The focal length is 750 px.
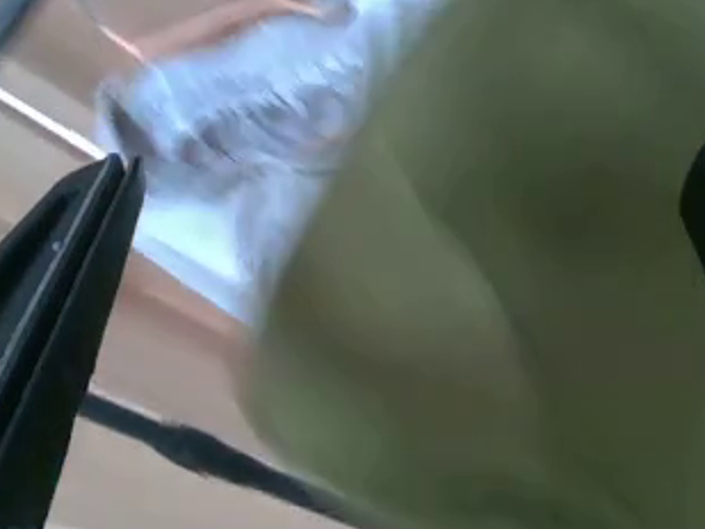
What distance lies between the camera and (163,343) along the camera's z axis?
862mm

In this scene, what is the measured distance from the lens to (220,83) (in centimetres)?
49.1

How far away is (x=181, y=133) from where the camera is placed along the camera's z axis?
0.533 metres

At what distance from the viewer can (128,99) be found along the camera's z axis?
51.1 centimetres

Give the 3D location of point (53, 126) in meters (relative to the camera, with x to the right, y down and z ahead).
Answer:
(-0.285, -0.132, 0.700)

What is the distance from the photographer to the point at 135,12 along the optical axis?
685mm

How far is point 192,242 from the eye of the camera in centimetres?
61.8

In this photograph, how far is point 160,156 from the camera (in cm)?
55.2

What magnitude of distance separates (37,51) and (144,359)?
1.178 ft

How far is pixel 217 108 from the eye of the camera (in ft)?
1.664

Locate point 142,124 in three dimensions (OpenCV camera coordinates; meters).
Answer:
(-0.151, -0.101, 0.527)

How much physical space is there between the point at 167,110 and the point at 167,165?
0.051 metres

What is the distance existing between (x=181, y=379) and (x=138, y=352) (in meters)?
0.065

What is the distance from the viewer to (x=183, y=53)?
1.590ft

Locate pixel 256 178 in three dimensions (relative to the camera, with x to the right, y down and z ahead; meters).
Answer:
(-0.071, -0.064, 0.547)
